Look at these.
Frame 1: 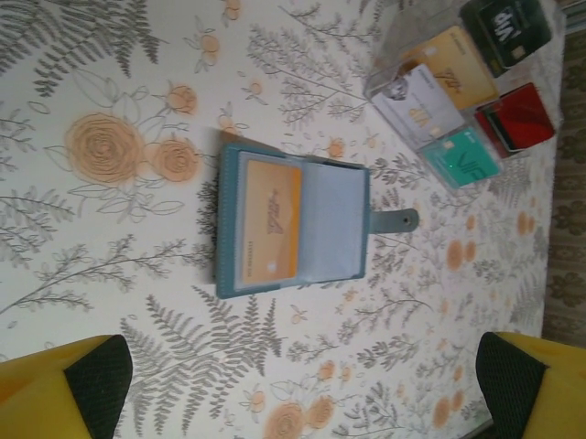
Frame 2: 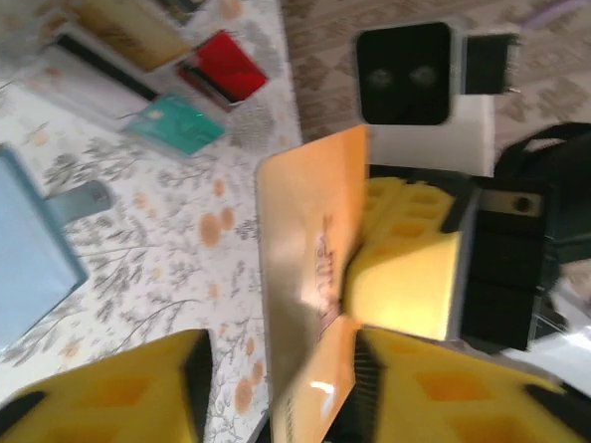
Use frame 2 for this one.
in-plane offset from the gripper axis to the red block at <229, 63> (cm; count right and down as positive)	-4, -3
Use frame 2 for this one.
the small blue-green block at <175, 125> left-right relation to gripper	left
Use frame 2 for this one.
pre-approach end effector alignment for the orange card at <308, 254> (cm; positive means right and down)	1, -2
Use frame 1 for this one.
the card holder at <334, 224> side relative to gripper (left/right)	right
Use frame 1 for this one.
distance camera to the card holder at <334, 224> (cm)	30
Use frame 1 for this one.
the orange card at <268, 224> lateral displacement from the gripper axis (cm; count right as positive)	-2
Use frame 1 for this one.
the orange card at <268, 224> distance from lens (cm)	26
